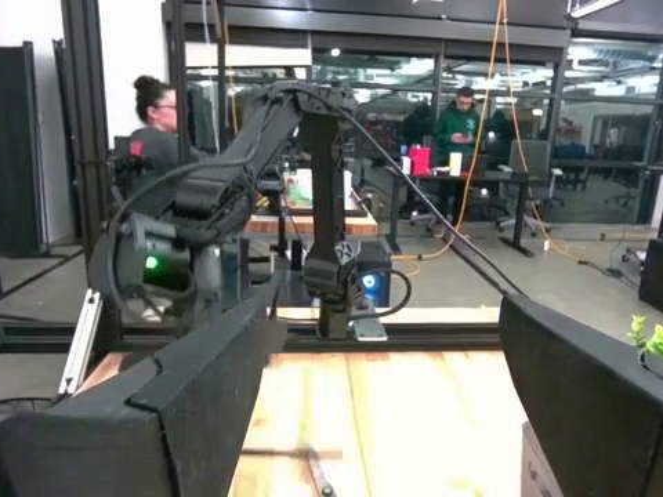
depth at the spot at pixel (439, 47): 4.29m.
camera depth of the spot at pixel (449, 301): 3.07m.
direct distance the spot at pixel (449, 301)–the spot at pixel (189, 373): 3.13m.
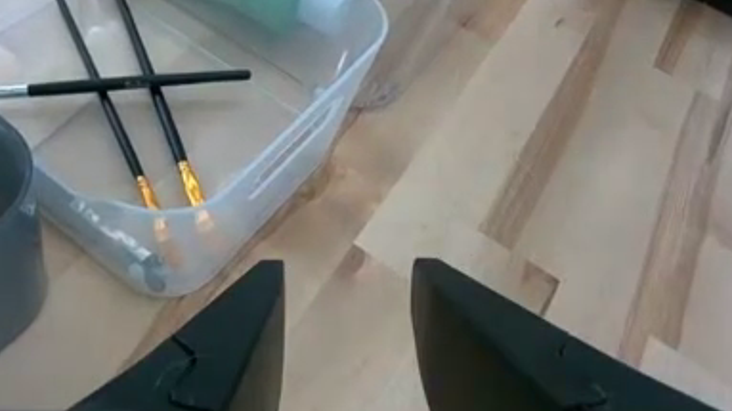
depth at the spot at pixel (96, 150): 0.28m.
camera depth of the spot at pixel (515, 102): 0.36m.
direct distance the spot at pixel (522, 314)–the spot at pixel (96, 150): 0.24m.
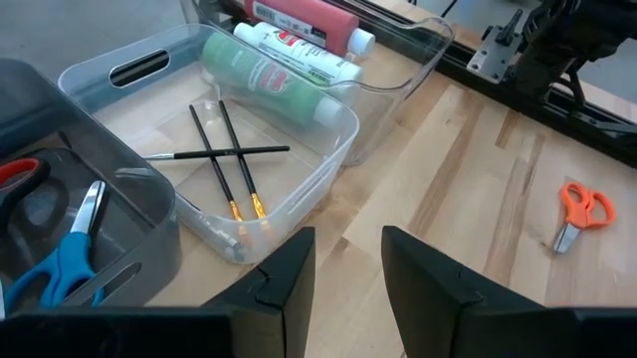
depth at the spot at pixel (443, 177): 0.35m.
camera depth of the spot at pixel (85, 237): 0.23m.
direct distance the spot at pixel (85, 237)–the spot at pixel (350, 259): 0.20m.
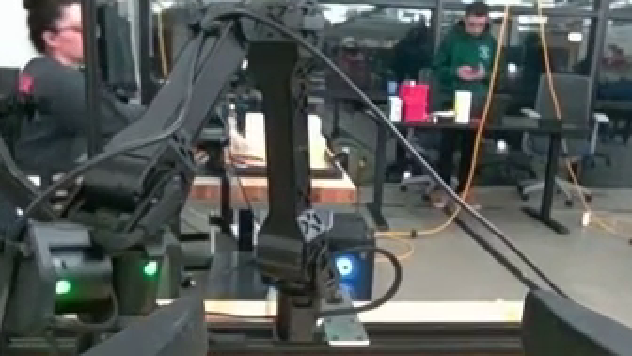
depth at the spot at pixel (367, 140): 4.45m.
camera depth of the spot at pixel (279, 95): 0.63m.
direct distance the spot at pixel (209, 25)–the spot at pixel (367, 140): 3.94m.
